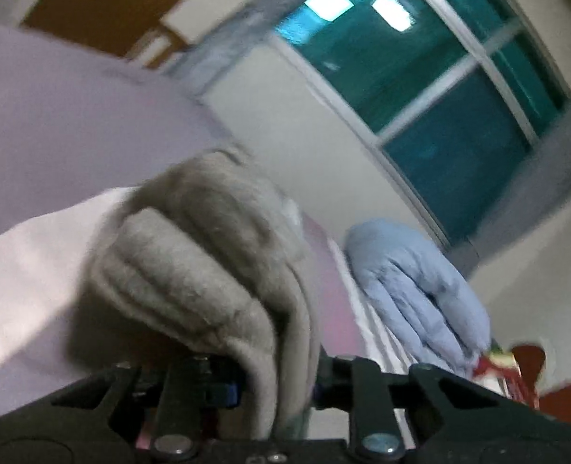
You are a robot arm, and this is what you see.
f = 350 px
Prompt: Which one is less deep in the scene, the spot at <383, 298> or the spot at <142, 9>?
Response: the spot at <383, 298>

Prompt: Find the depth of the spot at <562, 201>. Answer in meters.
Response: 1.72 m

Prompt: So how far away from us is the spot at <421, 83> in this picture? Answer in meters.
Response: 1.69 m

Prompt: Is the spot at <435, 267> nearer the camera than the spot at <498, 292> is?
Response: yes

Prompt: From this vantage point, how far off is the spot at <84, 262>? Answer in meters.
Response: 0.19 m

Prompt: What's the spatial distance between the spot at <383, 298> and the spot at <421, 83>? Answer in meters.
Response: 1.34 m

